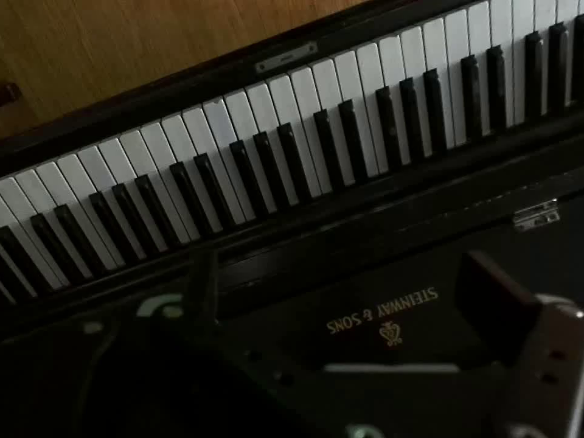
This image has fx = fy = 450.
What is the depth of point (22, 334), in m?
0.536
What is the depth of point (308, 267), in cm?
50.8
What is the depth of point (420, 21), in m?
0.458
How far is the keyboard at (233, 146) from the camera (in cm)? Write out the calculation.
True size ≈ 19.2 cm
Edge pixels: (204, 64), (262, 223)
Size in the image = √((262 − 204)² + (223 − 64)²) = 169 px
Distance = focal length × true size / size in the image = 450 × 19.2 / 169 = 51.1 cm
